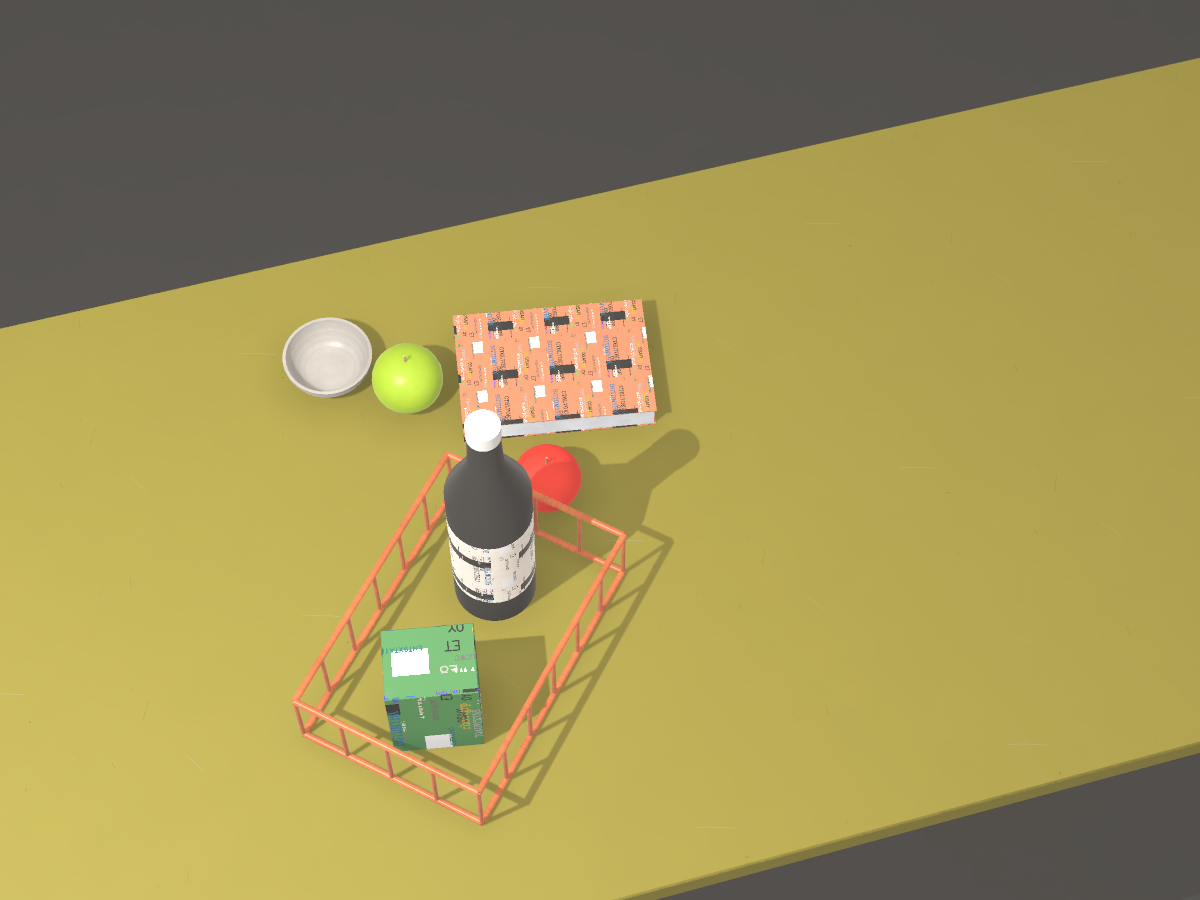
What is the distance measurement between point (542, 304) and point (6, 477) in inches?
21.44

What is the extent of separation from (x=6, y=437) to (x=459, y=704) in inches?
21.94

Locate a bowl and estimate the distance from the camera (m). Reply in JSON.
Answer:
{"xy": [327, 357], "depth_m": 2.199}

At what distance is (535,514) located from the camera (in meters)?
2.073

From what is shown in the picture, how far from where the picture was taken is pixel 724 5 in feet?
10.584

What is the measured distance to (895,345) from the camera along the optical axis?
221.4 cm

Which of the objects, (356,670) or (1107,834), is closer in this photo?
(356,670)

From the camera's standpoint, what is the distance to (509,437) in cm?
216.1

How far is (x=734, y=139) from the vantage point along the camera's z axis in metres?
3.112

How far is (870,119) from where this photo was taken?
3.130 m

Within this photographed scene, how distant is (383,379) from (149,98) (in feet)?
3.856

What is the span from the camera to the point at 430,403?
2.149 metres

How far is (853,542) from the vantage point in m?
2.110

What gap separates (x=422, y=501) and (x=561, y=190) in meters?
1.098

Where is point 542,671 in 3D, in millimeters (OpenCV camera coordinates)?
(-52, 202, 2045)

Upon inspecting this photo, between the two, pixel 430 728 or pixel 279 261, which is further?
pixel 279 261

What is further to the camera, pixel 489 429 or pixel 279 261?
pixel 279 261

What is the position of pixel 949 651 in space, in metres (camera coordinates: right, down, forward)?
(0.320, 0.185, 2.057)

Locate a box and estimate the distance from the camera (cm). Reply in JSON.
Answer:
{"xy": [432, 687], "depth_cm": 190.6}
